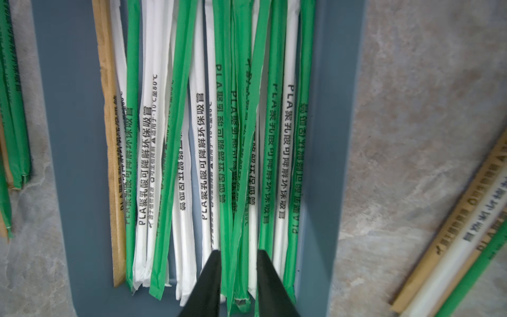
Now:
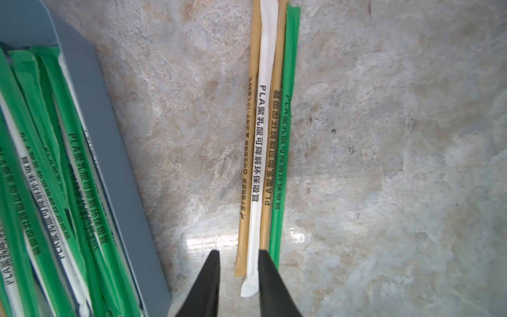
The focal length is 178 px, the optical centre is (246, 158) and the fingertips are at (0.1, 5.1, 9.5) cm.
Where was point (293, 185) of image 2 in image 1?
out of view
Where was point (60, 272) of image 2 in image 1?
[198, 234]
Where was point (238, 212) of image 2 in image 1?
[425, 242]
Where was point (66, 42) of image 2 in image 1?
out of view
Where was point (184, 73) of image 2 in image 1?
[438, 48]
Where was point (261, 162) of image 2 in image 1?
[501, 198]
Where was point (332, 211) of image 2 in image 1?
out of view
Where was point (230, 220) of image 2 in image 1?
[408, 247]
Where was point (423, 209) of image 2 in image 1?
out of view
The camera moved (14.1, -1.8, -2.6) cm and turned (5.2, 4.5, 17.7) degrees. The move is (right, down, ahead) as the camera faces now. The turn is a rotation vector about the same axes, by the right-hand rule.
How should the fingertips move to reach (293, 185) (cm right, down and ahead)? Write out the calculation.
Same point in image 1: out of view, so can't triangulate
Depth by eye ≈ 15.9 cm
Right of the camera = (x - centre x) * depth / focal length = (293 - 246) * 15.9 / 178 = 4.2 cm
Down from the camera = (y - centre y) * depth / focal length = (185 - 158) * 15.9 / 178 = 2.4 cm
From the fingertips = (right, down, depth) - fingertips = (4.2, 2.4, 15.9) - (0.1, 5.1, 9.5) = (4.1, -2.7, 6.4) cm
Is that point where the fingertips would close? no
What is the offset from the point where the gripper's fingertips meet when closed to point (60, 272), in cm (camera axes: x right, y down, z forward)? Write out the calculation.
Same point in image 1: (198, 234)
Lens distortion: small
Corrected for the turn = (198, 234) rotated by (-5.2, -4.5, -17.7) degrees = (210, 270)
Shift in x = 210 - 60 = 150 px
Pixels from centre = 210 - 246 = -36 px
Depth = (focal length * move right - pixels from centre * move ahead) / shift = (178 * 14.1 - (-36) * (-2.6)) / 150 = (2509.8 - 93.6) / 150 = 2416.2 / 150 = 16.1 cm
Right of the camera ≈ -16.8 cm
Down from the camera ≈ 9.7 cm
From the fingertips = (right, down, depth) - fingertips = (-16.8, 9.7, 16.1) - (0.1, 5.1, 9.5) = (-16.9, 4.6, 6.6) cm
Is that point where the fingertips would close? no
